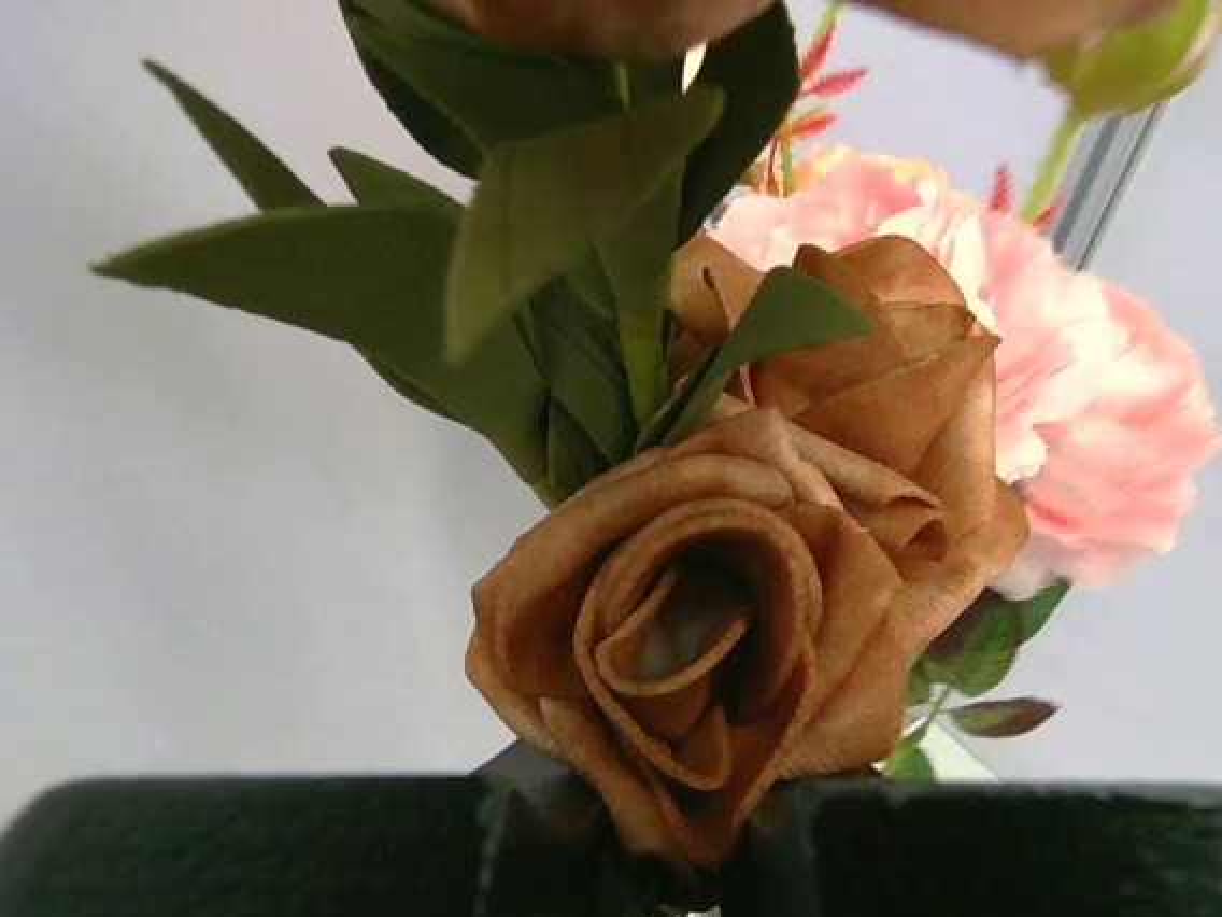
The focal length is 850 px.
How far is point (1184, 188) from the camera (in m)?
0.502
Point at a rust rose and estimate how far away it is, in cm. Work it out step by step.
Location: (704, 629)
Endpoints: (671, 447), (904, 677)
Apparent size = sqrt((904 - 671)^2 + (677 - 447)^2) = 327 px
True size: about 3.2 cm
Distance from the camera = focal length * true size / apparent size = 850 * 3.2 / 327 = 8.3 cm
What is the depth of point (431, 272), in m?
0.083
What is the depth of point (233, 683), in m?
0.338
